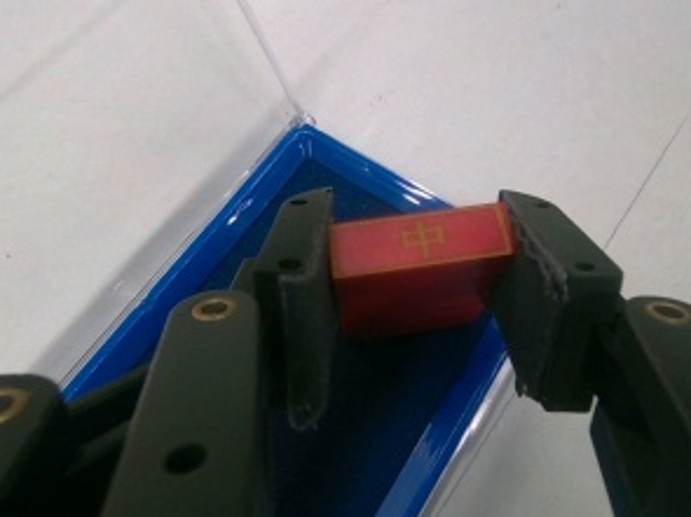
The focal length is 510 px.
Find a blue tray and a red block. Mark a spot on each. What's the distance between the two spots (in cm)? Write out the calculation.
Blue tray: at (359, 466), depth: about 11.3 cm
Red block: at (418, 263), depth: about 9.7 cm
Offset across the image: about 4.7 cm
Depth offset = 11.3 - 9.7 = 1.6 cm
Total distance = sqrt(offset across the image^2 + depth offset^2) = sqrt(4.7^2 + 1.6^2) = 5.0 cm
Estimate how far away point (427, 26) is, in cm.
18.4
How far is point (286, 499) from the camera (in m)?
0.110
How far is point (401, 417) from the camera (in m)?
0.118
